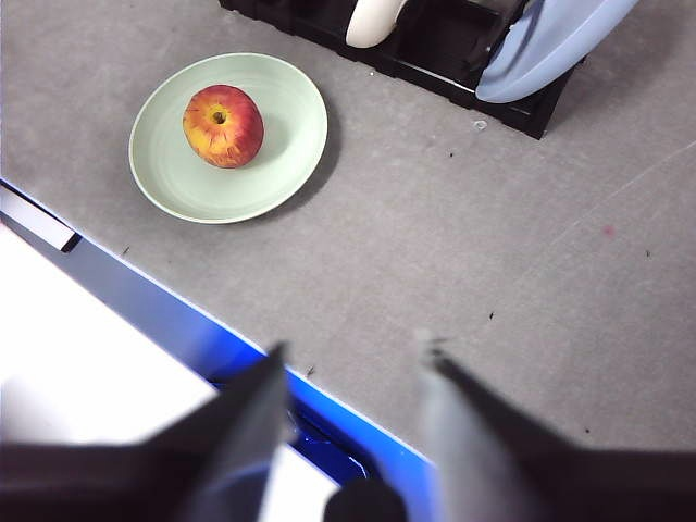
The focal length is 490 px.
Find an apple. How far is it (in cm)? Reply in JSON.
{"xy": [223, 125], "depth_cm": 44.0}
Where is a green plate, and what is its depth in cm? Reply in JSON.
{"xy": [197, 190], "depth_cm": 48.6}
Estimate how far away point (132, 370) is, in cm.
43.7
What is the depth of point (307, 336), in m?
0.43
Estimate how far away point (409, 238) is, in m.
0.46
